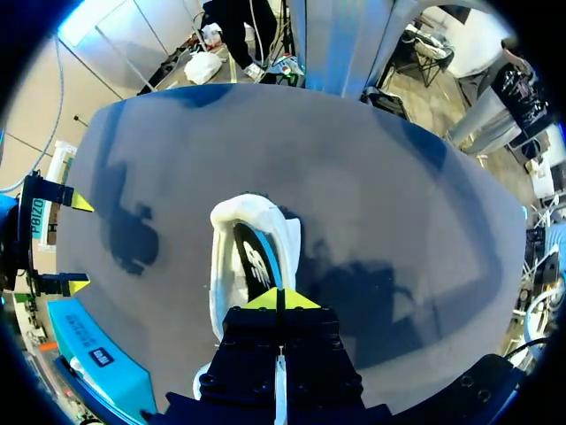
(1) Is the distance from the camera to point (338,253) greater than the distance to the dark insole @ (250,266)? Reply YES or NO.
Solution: YES
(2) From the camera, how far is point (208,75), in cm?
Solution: about 120.3 cm
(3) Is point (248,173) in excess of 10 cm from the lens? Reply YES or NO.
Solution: YES
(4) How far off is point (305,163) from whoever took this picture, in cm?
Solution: about 25.8 cm
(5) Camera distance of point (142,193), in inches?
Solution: about 10.9 in
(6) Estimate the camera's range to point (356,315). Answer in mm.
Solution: about 221 mm
